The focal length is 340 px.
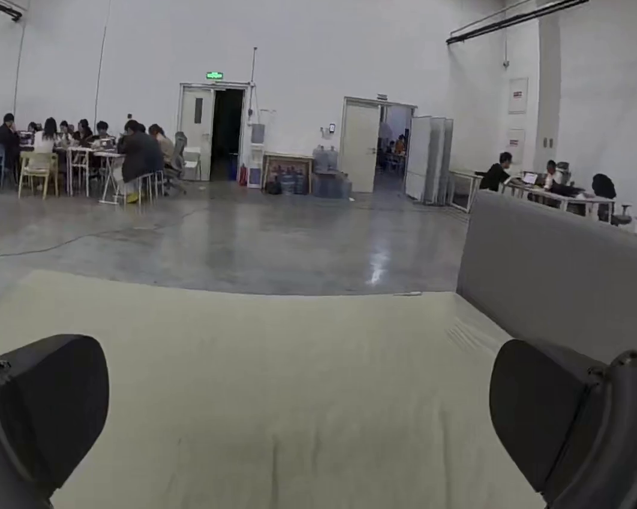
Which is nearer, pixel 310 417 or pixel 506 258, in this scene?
pixel 310 417

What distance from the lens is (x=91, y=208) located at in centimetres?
398.9

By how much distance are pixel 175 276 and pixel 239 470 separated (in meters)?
2.208

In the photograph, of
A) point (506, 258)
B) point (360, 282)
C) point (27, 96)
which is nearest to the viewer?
point (506, 258)

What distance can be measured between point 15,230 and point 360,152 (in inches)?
259.80

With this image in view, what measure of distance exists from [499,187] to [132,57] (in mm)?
7640

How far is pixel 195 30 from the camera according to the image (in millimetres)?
5740

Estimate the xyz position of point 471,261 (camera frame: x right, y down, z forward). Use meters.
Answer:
(0.692, 0.055, 1.465)

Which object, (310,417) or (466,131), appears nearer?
(310,417)

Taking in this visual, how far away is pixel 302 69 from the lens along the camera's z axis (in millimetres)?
6457

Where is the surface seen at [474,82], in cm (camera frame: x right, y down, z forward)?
(397.7, -408.0, 716.4)

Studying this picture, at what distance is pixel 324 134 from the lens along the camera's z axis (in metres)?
7.011

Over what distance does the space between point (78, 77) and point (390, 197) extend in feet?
24.888

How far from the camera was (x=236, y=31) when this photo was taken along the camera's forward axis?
5.915 m

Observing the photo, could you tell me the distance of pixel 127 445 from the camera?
0.617 meters

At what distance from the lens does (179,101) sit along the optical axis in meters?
6.226

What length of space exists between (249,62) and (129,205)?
4.029m

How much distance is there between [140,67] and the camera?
579.3 centimetres

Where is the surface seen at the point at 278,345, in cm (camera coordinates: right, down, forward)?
(-12.6, 30.1, 110.0)

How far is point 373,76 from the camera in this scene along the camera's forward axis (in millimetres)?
6768

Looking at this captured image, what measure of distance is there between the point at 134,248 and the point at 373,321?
2577 millimetres

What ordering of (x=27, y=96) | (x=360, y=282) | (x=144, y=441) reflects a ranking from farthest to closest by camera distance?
(x=27, y=96), (x=360, y=282), (x=144, y=441)
